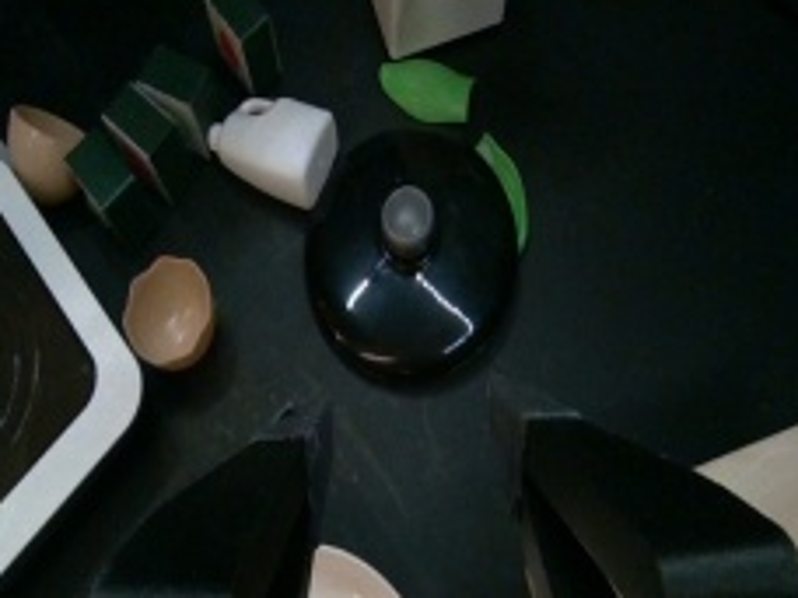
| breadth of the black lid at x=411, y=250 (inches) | 4.0 |
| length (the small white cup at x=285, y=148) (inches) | 2.3 |
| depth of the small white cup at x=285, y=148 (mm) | 273 |
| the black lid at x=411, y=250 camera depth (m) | 0.256 |
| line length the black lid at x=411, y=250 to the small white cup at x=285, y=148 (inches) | 3.0 |
